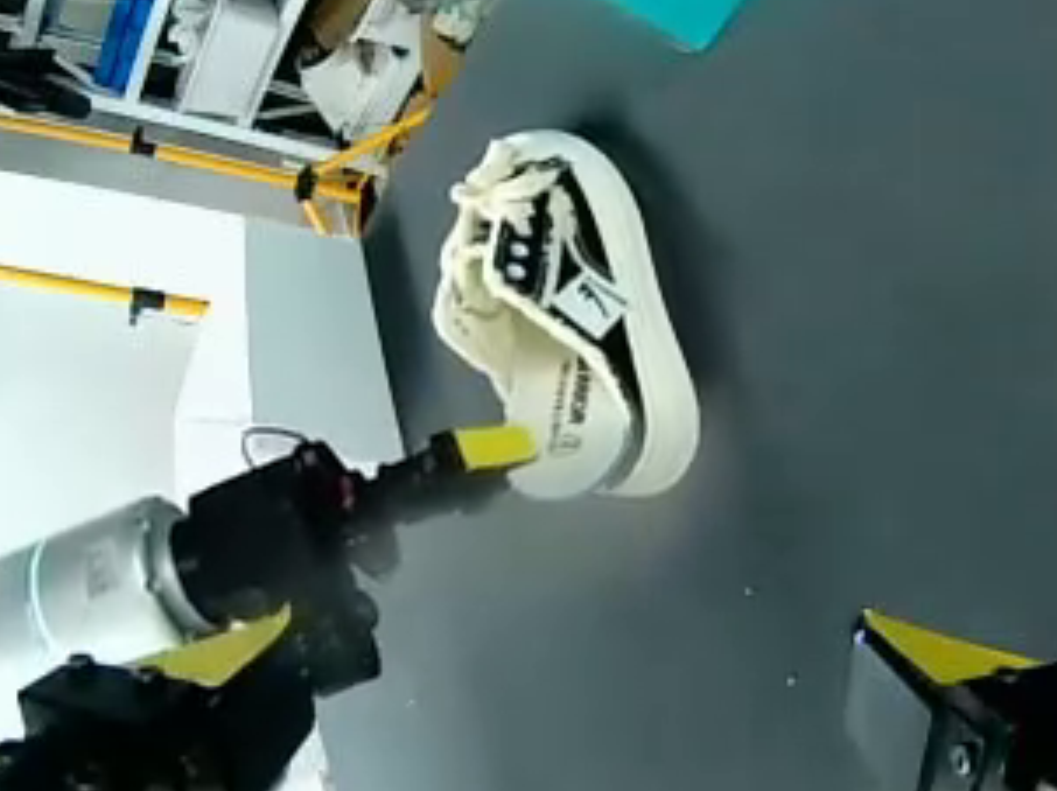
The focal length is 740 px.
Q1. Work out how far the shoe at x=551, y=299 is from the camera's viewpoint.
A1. 14.7 inches

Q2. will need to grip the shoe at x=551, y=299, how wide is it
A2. 4.4 inches

